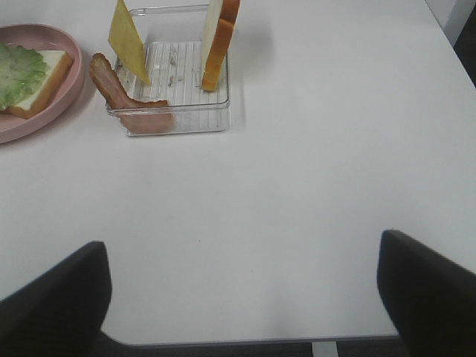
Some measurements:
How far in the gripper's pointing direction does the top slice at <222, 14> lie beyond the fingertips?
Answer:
Approximately 32.1 centimeters
